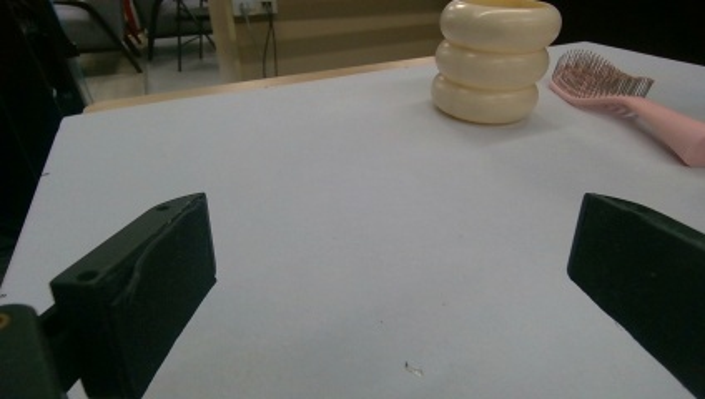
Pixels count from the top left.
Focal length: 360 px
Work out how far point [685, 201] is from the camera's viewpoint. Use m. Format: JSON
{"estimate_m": 0.243}
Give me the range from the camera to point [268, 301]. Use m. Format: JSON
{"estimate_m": 0.171}
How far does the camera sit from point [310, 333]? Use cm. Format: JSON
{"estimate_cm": 15.7}
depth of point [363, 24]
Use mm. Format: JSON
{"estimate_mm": 1636}
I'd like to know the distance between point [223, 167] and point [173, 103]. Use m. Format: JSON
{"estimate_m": 0.163}
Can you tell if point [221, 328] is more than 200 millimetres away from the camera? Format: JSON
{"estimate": false}
